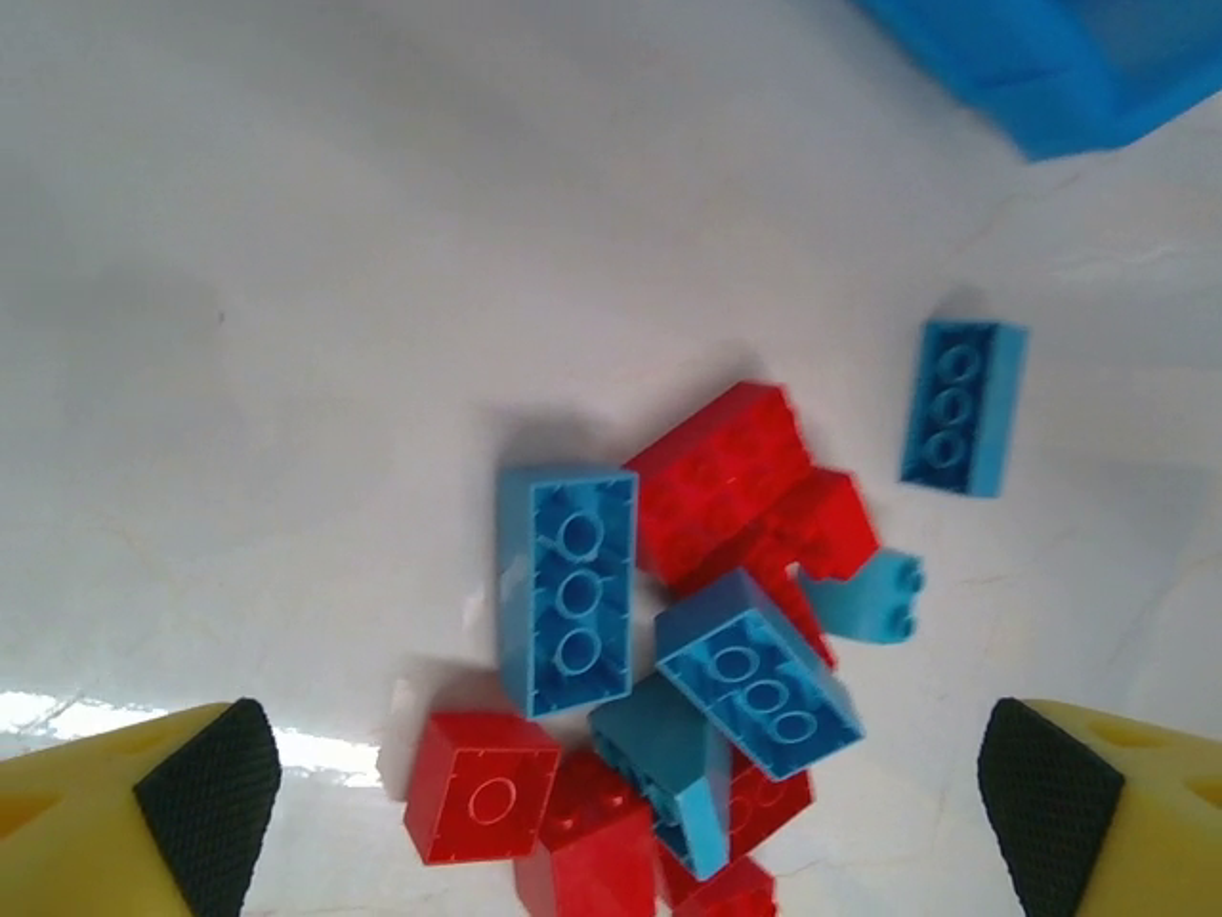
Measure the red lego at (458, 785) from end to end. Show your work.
True size ~ 3.6 cm
Edge pixels: (411, 774), (542, 807)
Apparent size = sqrt((542 - 411)**2 + (807 - 774)**2) = 135 px
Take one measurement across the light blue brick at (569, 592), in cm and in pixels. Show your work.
True size ~ 3.5 cm
Edge pixels: (499, 592), (631, 592)
Apparent size = 631 - 499 = 132 px
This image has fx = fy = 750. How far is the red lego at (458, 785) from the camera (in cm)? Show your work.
Distance from the camera = focal length * true size / apparent size = 750 * 3.6 / 135 = 20.0 cm
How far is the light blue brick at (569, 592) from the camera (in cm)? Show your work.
Distance from the camera = focal length * true size / apparent size = 750 * 3.5 / 132 = 19.9 cm
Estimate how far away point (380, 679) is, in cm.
19.5
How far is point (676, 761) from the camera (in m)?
0.204
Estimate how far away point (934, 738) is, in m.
0.335
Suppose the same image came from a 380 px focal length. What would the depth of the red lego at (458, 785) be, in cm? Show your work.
Distance from the camera = focal length * true size / apparent size = 380 * 3.6 / 135 = 10.1 cm
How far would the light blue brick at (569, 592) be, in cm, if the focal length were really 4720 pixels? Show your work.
Distance from the camera = focal length * true size / apparent size = 4720 * 3.5 / 132 = 125.2 cm
